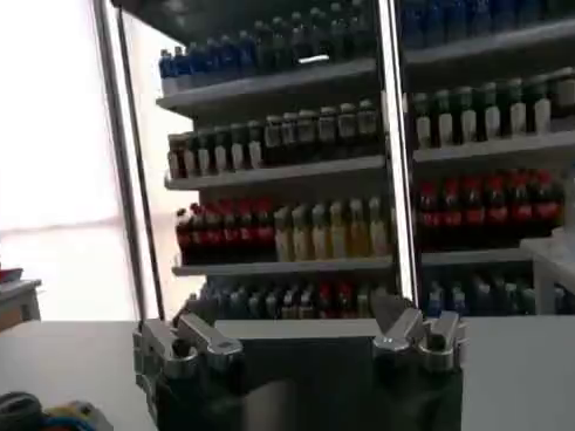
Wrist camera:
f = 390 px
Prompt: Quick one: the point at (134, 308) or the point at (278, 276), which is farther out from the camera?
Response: the point at (134, 308)

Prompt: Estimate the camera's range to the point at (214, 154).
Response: 1.58 m

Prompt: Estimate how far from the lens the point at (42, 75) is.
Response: 2.47 m

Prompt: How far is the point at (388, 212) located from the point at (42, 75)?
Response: 2.38 m

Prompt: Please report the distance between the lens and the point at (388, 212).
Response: 1.40 m

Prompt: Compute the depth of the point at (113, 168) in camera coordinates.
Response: 2.41 m

